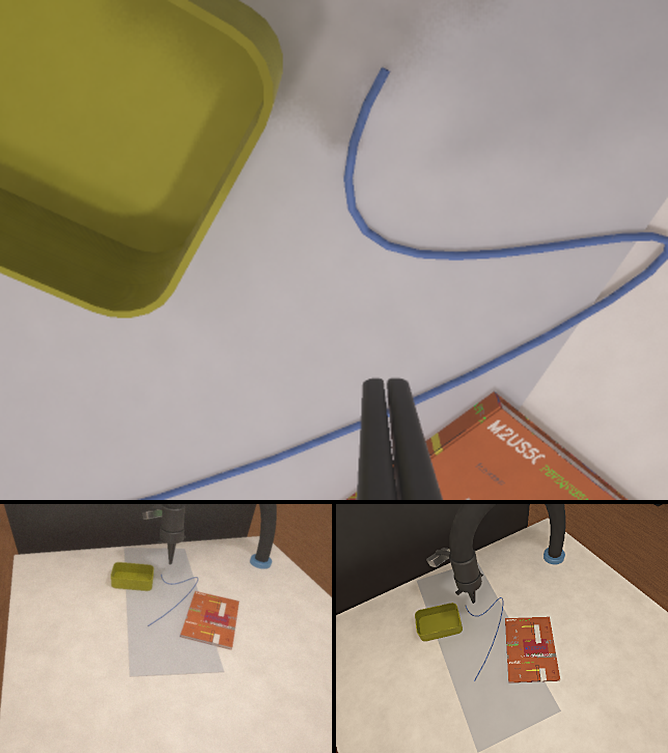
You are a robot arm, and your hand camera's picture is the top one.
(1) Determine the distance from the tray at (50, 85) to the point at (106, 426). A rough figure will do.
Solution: 16 cm.
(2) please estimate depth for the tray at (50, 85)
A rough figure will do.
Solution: 20 cm.
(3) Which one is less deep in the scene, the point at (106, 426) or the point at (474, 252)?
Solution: The point at (474, 252).
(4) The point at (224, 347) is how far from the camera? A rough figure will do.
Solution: 26 cm.
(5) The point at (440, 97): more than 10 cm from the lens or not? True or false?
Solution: True.
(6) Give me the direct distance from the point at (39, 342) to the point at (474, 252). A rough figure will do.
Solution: 19 cm.
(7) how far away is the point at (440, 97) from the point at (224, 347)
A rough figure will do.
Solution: 14 cm.
